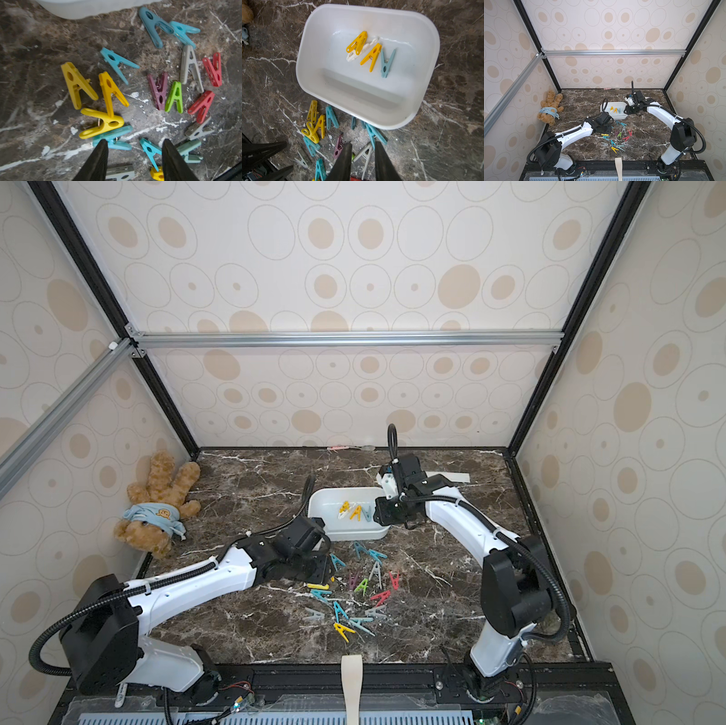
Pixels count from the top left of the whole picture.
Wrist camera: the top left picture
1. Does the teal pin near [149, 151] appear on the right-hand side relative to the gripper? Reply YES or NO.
YES
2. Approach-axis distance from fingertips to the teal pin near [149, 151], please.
52 mm more.
